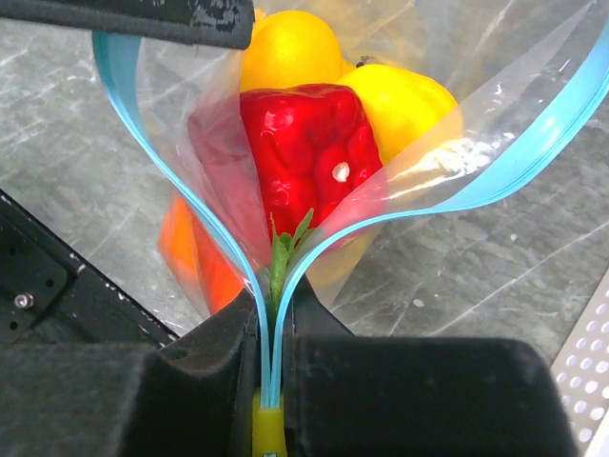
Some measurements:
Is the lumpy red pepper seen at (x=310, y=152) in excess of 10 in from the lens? No.
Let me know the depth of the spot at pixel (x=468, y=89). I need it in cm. That's 35.2 cm.
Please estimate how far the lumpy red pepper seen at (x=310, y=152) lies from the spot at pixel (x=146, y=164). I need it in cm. Somewhere around 22.7 cm.
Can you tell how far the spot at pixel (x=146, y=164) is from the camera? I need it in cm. Roughly 33.6 cm from the viewpoint.
